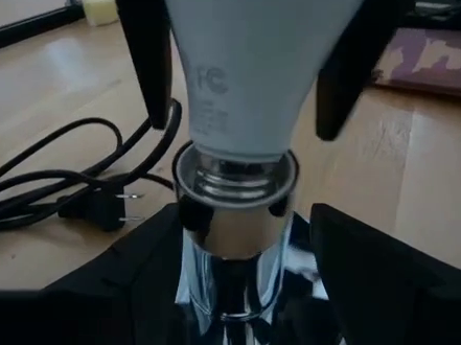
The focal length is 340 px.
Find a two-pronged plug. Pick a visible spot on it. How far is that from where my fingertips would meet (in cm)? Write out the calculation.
Where the fingertips would meet: at (245, 219), depth ≈ 11.0 cm
Two-pronged plug: at (97, 207), depth ≈ 19.2 cm
Forward = object depth - fingertip depth = 19.2 - 11.0 = 8.2 cm
Right of the fingertips ≈ -7.7 cm
Down from the fingertips ≈ 0.8 cm
Distance = √(forward² + right² + down²) = √(8.2² + (-7.7)² + 0.8²) = 11.3 cm
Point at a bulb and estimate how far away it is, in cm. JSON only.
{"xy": [259, 19], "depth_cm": 6.2}
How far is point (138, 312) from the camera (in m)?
0.064
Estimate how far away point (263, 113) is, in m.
0.076
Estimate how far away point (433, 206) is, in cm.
20.3
